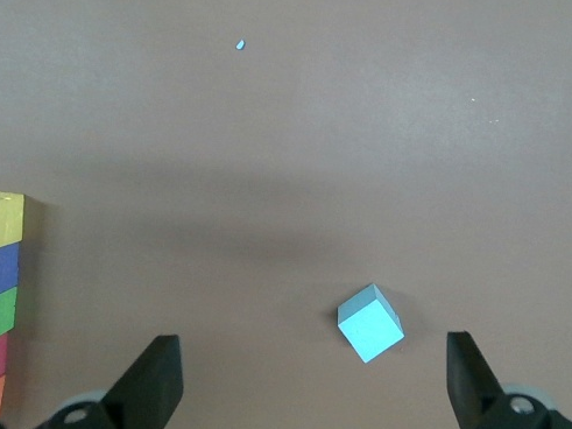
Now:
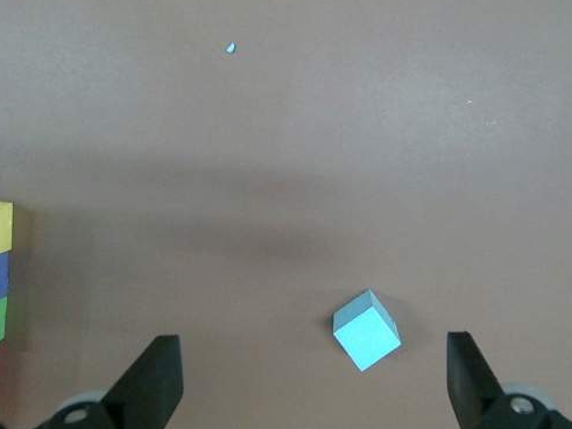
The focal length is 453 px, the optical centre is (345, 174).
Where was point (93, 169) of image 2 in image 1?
[104, 162]
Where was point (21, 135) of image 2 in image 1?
[33, 128]
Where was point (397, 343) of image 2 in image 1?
[401, 335]
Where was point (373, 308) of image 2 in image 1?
[377, 301]
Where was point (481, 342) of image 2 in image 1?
[481, 341]
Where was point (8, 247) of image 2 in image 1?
[19, 238]
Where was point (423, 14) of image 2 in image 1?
[429, 14]
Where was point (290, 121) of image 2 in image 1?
[298, 117]
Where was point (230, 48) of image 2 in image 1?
[239, 45]
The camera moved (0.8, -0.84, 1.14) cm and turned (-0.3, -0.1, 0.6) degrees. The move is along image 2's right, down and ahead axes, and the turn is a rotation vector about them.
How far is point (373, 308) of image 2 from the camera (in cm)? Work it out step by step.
Match in image 1: (377, 301)
Lens distortion: small
Corrected for the turn = (377, 301) rotated by (0.3, 0.1, -0.6) degrees = (379, 298)
Parallax in y = 298 − 308 = -10 px
Pixels from centre = 298 − 174 = 124 px
Depth = (focal length × move down − pixels from centre × move ahead) ÷ parallax = (453 × (-0.84) − 124 × 1.14) ÷ (-10) = (-380.52 − 141.36) ÷ (-10) = -521.88 ÷ (-10) = 52.2 cm
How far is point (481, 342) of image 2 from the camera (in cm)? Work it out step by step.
Match in image 1: (481, 341)
Lens distortion: small
Corrected for the turn = (481, 341) rotated by (0.3, 0.1, -0.6) degrees = (483, 337)
Parallax in y = 337 − 342 = -5 px, too small to triangulate
Depth ≈ 58.8 cm
